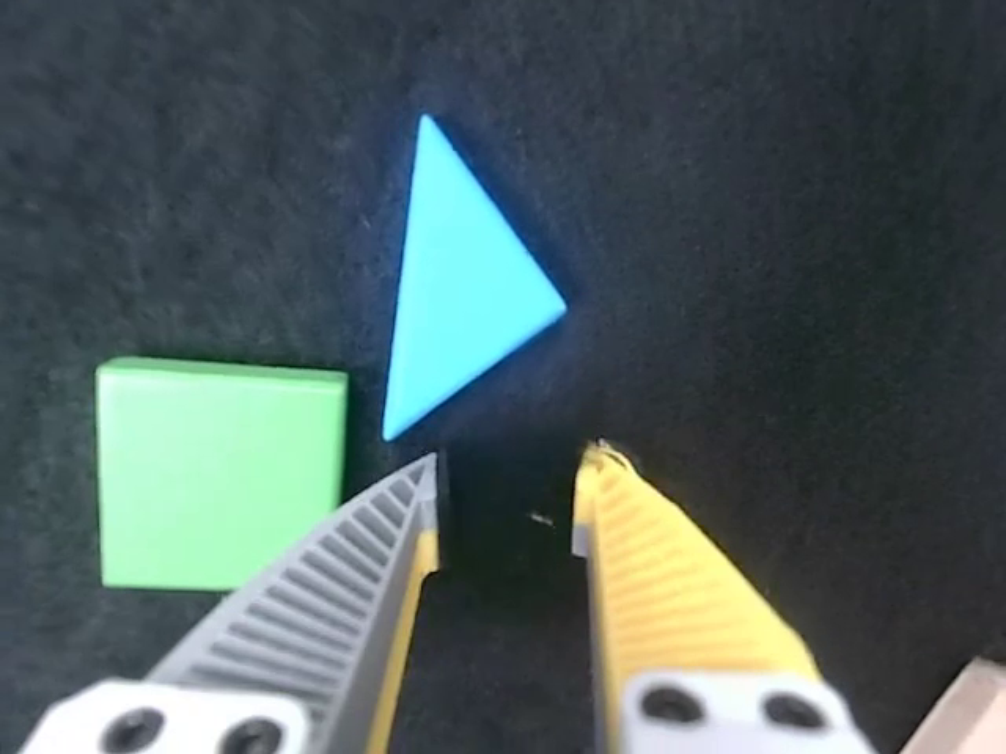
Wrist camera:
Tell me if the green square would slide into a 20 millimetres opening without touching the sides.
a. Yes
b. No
b

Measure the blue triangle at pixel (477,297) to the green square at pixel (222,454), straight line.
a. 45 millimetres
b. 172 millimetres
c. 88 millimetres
a

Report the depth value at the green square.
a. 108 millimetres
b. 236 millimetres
a

